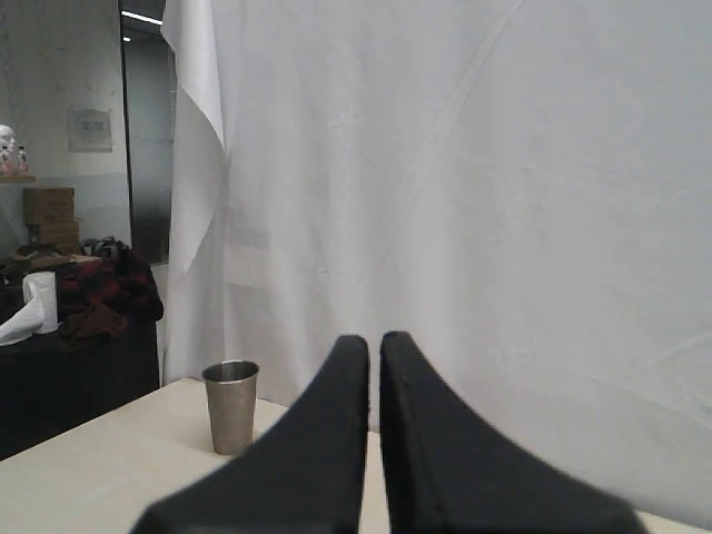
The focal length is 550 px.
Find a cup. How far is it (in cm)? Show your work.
Pixel: (230, 406)
Endpoints: (208, 408), (255, 408)
Apparent span = 255 - 208 = 47 px
Actual span ≈ 7.2 cm
Distance from the camera = focal length × actual span / apparent span = 550 × 7.2 / 47 = 84.3 cm
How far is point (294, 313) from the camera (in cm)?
100.7
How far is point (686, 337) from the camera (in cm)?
68.8
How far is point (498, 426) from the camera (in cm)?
83.2
